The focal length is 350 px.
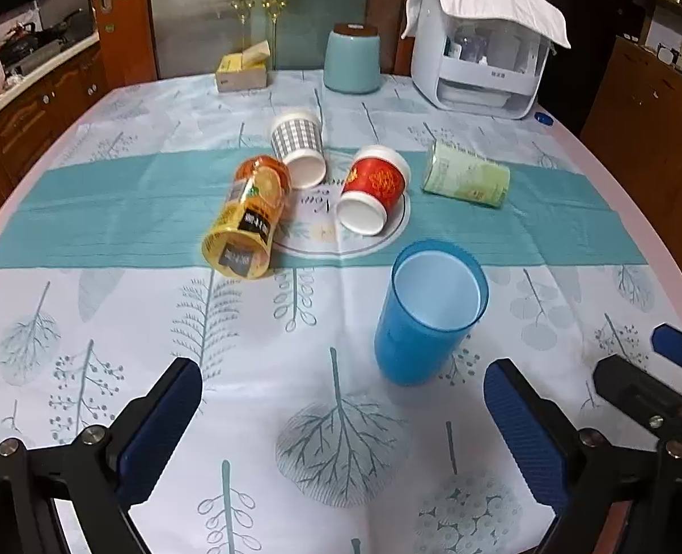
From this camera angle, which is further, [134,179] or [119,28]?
[119,28]

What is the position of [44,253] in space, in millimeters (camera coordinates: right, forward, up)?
(-367, 315, 26)

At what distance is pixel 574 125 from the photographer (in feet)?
6.051

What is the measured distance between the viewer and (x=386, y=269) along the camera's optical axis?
34.3cm

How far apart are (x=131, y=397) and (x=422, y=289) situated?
0.783 feet

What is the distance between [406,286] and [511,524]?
204mm

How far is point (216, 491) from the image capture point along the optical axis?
201 millimetres

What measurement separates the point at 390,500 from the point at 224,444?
0.126m

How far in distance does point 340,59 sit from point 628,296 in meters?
0.622

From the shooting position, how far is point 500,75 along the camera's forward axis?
1.749 feet

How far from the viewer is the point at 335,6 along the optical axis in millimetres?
631

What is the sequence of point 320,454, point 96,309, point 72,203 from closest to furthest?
1. point 320,454
2. point 96,309
3. point 72,203

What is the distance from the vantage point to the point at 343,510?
20.2 cm

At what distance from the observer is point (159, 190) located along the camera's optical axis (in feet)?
1.299

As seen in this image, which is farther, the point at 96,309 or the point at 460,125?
the point at 460,125

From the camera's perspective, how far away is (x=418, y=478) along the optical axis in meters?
0.219

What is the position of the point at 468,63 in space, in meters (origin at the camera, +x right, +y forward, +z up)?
(0.233, 0.516, 0.383)

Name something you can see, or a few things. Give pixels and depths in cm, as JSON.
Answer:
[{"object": "blue plastic cup", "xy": [429, 314], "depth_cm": 19.6}, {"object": "tissue box", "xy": [242, 70], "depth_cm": 57.6}, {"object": "table", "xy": [58, 334], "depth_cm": 25.5}, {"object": "teal canister", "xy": [352, 55], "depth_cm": 55.6}, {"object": "white appliance", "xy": [483, 55], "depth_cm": 52.7}]
